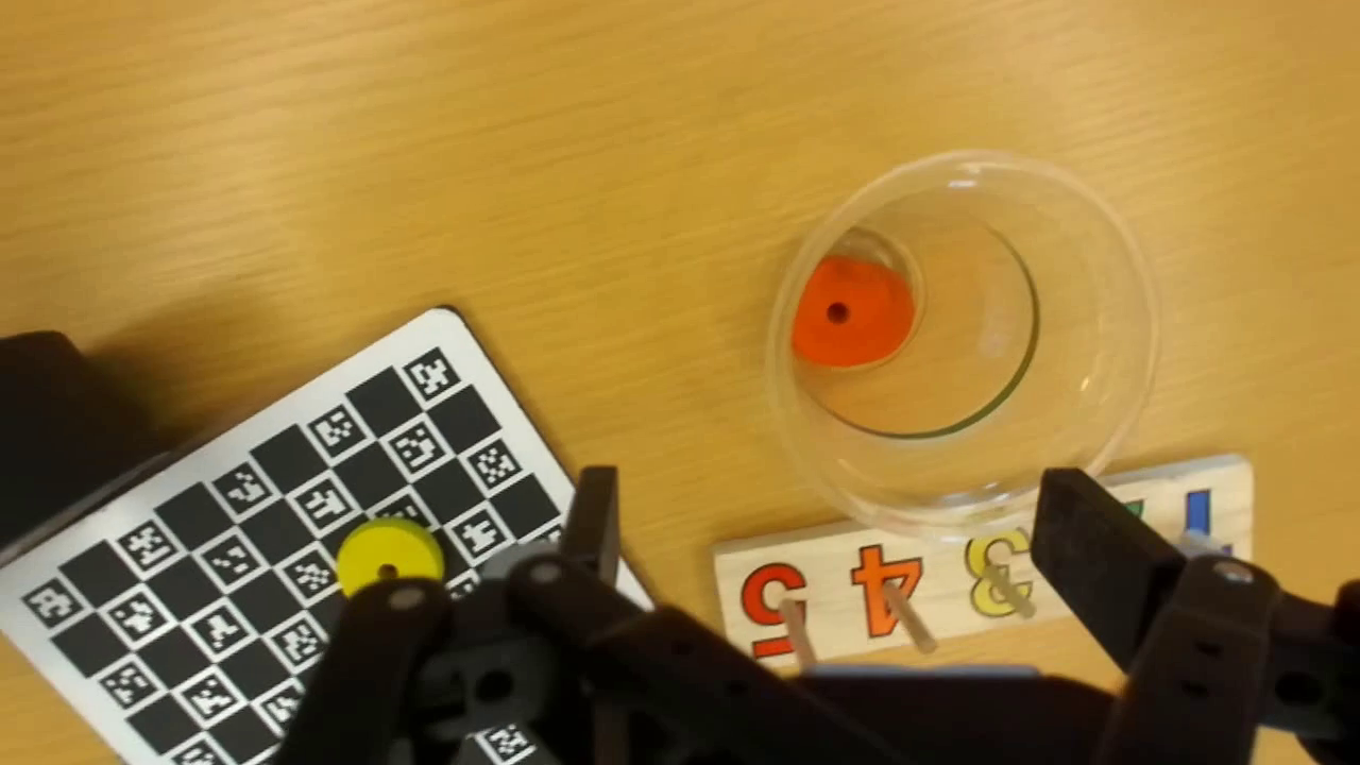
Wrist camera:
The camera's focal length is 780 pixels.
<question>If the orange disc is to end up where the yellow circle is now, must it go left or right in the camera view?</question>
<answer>left</answer>
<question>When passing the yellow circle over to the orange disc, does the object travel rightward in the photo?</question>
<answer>yes</answer>
